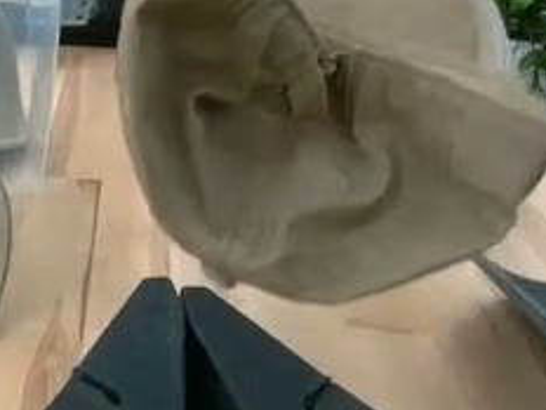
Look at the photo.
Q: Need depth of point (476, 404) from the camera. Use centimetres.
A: 38
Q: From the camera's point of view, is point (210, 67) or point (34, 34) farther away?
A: point (34, 34)
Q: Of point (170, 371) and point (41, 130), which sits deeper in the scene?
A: point (41, 130)
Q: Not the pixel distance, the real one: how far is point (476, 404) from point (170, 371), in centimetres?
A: 33
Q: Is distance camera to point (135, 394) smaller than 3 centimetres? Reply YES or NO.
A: NO.
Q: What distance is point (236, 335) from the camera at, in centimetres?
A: 9
